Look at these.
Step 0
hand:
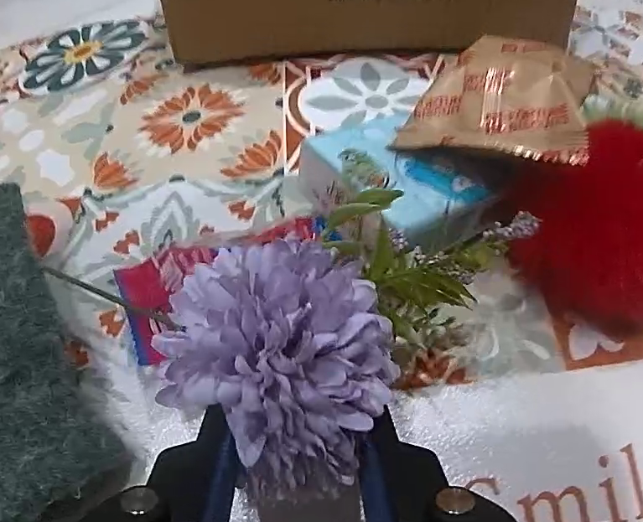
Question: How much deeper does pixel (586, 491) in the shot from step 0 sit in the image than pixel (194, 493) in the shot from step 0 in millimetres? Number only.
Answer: 53

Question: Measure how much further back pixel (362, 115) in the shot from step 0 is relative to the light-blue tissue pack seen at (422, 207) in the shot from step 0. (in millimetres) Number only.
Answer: 85

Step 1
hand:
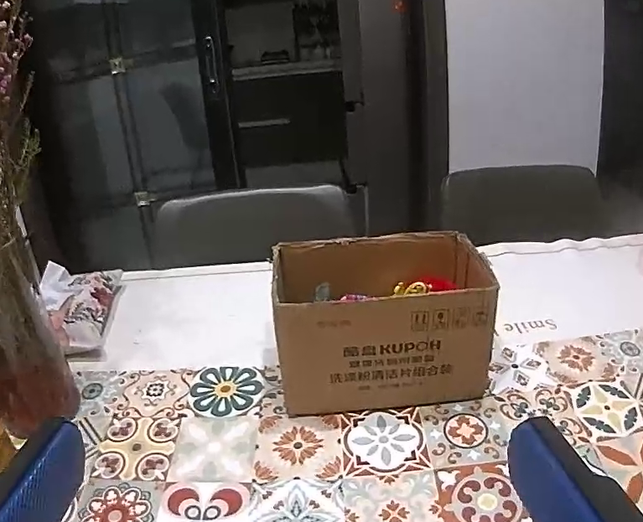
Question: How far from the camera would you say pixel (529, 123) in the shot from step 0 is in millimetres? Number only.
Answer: 142

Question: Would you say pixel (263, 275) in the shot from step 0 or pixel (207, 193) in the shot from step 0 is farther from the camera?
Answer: pixel (207, 193) in the shot from step 0

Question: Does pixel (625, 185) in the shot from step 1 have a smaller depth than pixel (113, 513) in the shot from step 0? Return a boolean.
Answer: False

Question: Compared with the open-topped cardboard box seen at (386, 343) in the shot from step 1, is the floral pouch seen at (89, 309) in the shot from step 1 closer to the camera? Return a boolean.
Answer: False

